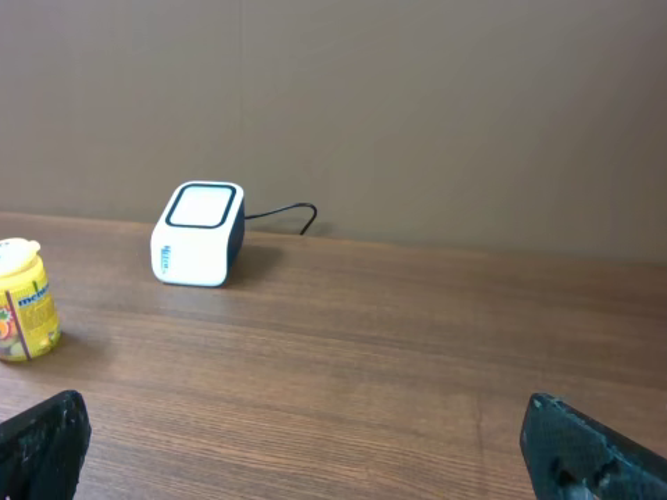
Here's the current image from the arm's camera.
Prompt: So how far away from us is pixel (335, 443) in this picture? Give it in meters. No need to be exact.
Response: The distance from the camera to pixel (335, 443) is 0.32 m.

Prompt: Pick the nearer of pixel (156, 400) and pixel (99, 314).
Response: Comparing how far pixel (156, 400) and pixel (99, 314) are from the camera, the nearer is pixel (156, 400).

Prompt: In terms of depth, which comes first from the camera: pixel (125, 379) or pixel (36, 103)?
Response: For pixel (125, 379) versus pixel (36, 103), closer to the camera is pixel (125, 379).

